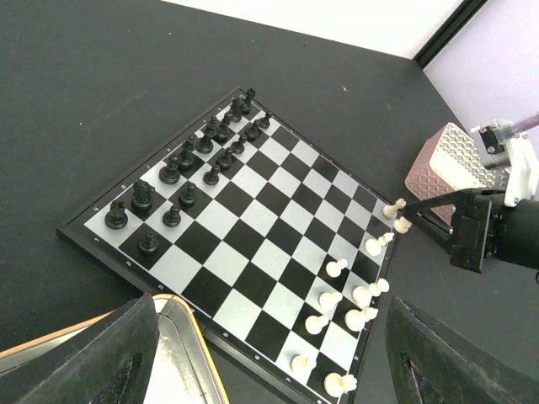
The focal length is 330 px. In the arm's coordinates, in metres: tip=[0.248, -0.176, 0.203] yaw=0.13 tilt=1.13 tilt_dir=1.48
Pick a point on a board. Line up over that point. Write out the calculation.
Board: pixel (248, 252)
Going straight down, the gripper lands at: (161, 390)
Offset right in the picture ≈ 0.054 m
Offset up in the picture ≈ 0.116 m
Picture right, in the arm's axes = (cos(yaw), sin(yaw)) = (cos(0.13), sin(0.13)) = (0.992, 0.130)
Picture up, in the arm's axes = (-sin(yaw), cos(yaw)) = (-0.130, 0.992)
Move = offset right * picture right + offset up * picture up = 0.054 * (0.992, 0.130) + 0.116 * (-0.130, 0.992) = (0.038, 0.122) m
Target = tip + move = (0.248, -0.176) + (0.038, 0.122) = (0.286, -0.054) m
Distance to move = sqrt(0.038^2 + 0.122^2) = 0.128 m
Lined up before the move (within 0.02 m)? 0.128 >= 0.02, so no
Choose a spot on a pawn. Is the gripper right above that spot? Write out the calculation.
Pawn: pixel (210, 178)
Going straight down, the gripper lands at: (161, 390)
Offset right in the picture ≈ 0.008 m
Offset up in the picture ≈ 0.184 m
Picture right, in the arm's axes = (cos(yaw), sin(yaw)) = (cos(0.13), sin(0.13)) = (0.992, 0.130)
Picture up, in the arm's axes = (-sin(yaw), cos(yaw)) = (-0.130, 0.992)
Move = offset right * picture right + offset up * picture up = 0.008 * (0.992, 0.130) + 0.184 * (-0.130, 0.992) = (-0.016, 0.184) m
Target = tip + move = (0.248, -0.176) + (-0.016, 0.184) = (0.232, 0.008) m
Distance to move = sqrt((-0.016)^2 + 0.184^2) = 0.185 m
Lined up (within 0.02 m)? 0.185 >= 0.02, so no
